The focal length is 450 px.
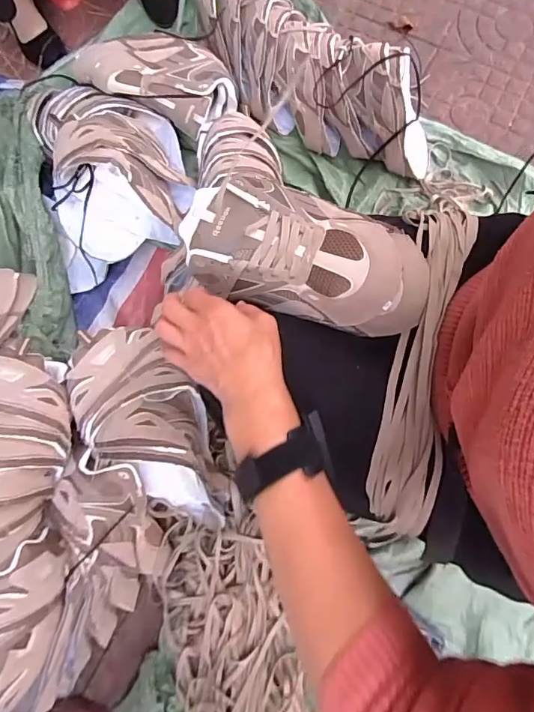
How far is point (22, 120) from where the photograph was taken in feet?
2.419

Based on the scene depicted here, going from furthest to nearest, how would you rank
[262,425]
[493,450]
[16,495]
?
[16,495], [262,425], [493,450]

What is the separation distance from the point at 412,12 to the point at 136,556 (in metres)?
1.163

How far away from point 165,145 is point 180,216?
159 mm

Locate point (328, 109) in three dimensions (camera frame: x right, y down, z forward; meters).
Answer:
(0.115, -0.460, 0.732)

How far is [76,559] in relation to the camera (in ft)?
2.347

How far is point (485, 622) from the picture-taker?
780 millimetres

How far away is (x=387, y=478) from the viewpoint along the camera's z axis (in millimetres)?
424

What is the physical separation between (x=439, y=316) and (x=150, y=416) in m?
0.419

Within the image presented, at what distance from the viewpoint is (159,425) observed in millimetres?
664

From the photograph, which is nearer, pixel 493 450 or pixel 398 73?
pixel 493 450

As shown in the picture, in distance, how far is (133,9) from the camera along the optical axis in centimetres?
85.8

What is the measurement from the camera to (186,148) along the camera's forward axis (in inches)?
32.65

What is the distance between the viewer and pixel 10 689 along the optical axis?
678mm

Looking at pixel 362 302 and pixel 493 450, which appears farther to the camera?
pixel 362 302

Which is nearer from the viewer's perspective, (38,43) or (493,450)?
(493,450)

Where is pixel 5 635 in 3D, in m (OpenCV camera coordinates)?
(-0.303, 0.308, 0.653)

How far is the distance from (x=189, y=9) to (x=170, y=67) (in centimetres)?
27.6

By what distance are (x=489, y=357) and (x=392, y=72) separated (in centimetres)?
63.2

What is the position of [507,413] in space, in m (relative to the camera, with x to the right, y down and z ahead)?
(0.122, 0.024, 0.230)

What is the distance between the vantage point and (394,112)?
69.5cm

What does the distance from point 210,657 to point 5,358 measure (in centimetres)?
52.4

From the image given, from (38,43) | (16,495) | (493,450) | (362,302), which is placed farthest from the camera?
(38,43)
